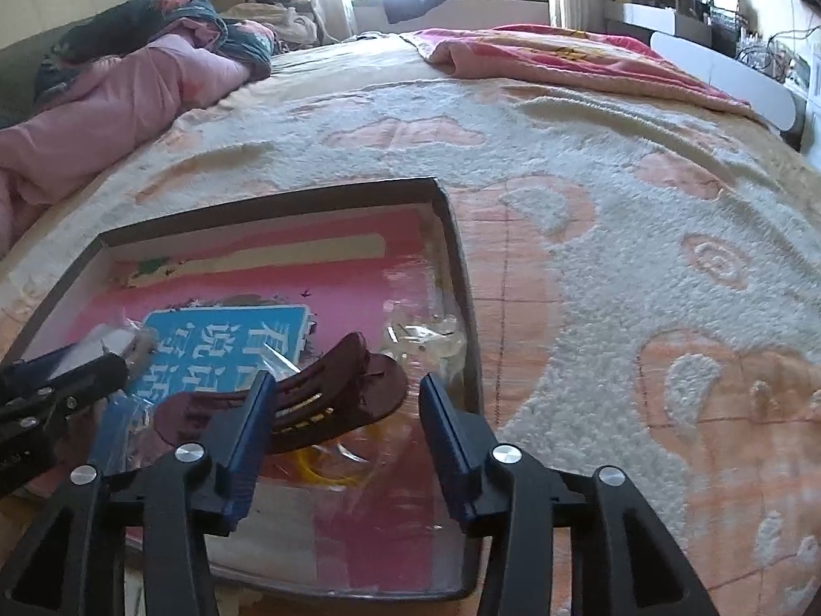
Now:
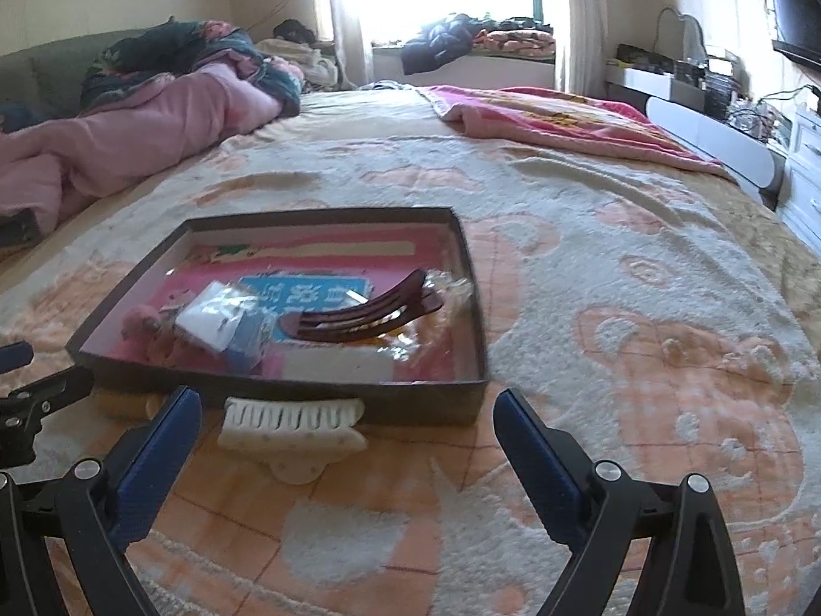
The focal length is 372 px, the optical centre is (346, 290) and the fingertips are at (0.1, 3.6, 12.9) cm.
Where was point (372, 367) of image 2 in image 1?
[280, 523]
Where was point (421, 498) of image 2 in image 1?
out of view
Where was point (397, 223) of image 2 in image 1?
[360, 208]
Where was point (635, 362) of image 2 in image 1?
[719, 435]
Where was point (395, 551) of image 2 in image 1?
out of view
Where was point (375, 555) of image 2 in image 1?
out of view
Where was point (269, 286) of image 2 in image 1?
[176, 329]
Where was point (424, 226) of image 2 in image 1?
[399, 208]
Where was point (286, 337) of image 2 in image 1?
[163, 443]
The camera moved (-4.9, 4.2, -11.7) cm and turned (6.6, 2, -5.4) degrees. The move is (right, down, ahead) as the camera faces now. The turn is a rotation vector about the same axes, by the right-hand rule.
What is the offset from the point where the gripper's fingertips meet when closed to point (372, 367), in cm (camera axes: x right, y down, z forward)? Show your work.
In image 1: (280, 523)
Lens distortion: too large to triangulate
Depth ~ 21.4 cm
Right of the camera = (x - centre x) * depth / focal length = (372 - 346) * 21.4 / 372 = 1.5 cm
Down from the camera = (y - centre y) * depth / focal length = (367 - 290) * 21.4 / 372 = 4.4 cm
From the fingertips = (right, down, depth) - fingertips = (1.5, 4.4, 21.4) - (0.1, 3.6, 12.9) = (1.4, 0.8, 8.5) cm
Between the fingers? no
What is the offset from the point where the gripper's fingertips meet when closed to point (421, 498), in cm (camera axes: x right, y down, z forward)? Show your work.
In image 1: out of view, so can't triangulate
Depth ~ 16.2 cm
Right of the camera ~ 3.7 cm
Down from the camera ~ 10.4 cm
From the fingertips = (right, down, depth) - fingertips = (3.7, 10.4, 16.2) - (0.1, 3.6, 12.9) = (3.6, 6.8, 3.3) cm
Between the fingers? no
